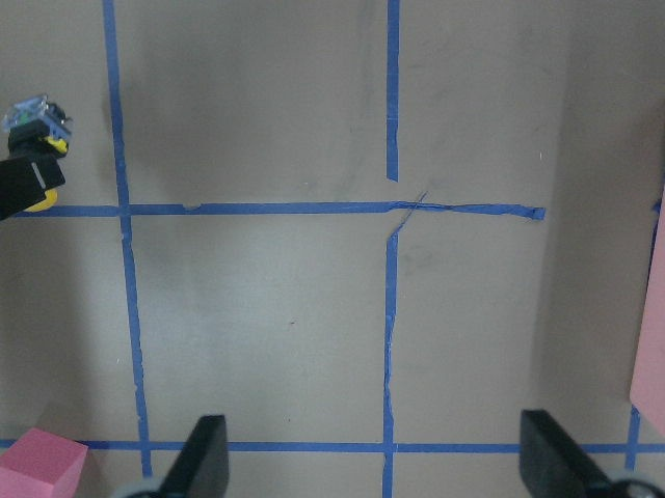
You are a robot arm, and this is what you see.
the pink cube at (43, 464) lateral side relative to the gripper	Left
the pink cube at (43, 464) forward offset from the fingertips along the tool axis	26 cm
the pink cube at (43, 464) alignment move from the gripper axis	Left by 28 cm, then down by 17 cm
